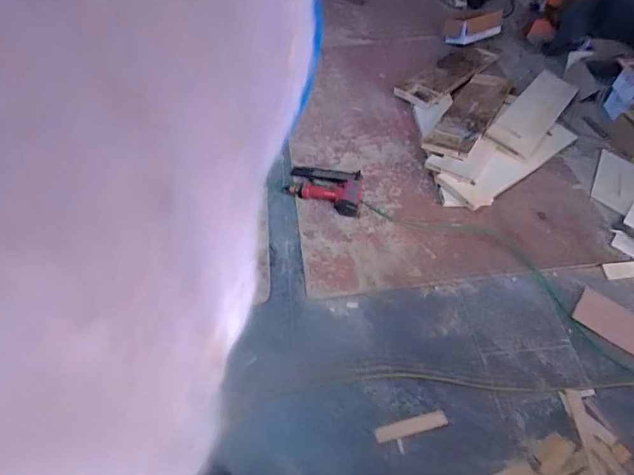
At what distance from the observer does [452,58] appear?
90.39 inches

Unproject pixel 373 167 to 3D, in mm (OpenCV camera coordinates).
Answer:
(252, -310, 1740)

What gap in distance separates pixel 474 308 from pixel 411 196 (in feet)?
1.728

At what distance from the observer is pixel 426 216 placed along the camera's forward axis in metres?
1.537

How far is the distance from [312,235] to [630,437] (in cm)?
114.2

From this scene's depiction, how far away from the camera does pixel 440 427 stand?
1115mm

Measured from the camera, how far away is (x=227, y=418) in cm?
113.8

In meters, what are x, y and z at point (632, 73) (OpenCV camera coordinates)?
(1.385, -0.717, 1.701)

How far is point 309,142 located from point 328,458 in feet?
4.220

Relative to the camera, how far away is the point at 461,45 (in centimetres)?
223.0

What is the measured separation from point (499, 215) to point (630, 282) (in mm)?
493

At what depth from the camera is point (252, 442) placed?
1.112 m

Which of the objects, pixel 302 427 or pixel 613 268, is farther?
pixel 613 268

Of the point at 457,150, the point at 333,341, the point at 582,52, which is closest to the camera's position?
the point at 333,341

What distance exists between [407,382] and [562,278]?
70.0cm

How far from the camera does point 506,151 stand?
1613 mm

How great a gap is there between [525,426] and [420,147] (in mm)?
1086

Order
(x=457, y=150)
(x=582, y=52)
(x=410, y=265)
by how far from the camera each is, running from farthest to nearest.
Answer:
(x=582, y=52) > (x=457, y=150) > (x=410, y=265)

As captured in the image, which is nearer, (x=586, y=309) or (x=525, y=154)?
(x=586, y=309)

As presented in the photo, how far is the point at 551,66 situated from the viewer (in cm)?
206.7

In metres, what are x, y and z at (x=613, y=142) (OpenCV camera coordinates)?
(1.309, -0.416, 1.705)

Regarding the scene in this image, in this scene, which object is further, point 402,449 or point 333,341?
point 333,341

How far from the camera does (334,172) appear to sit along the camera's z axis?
5.562 ft
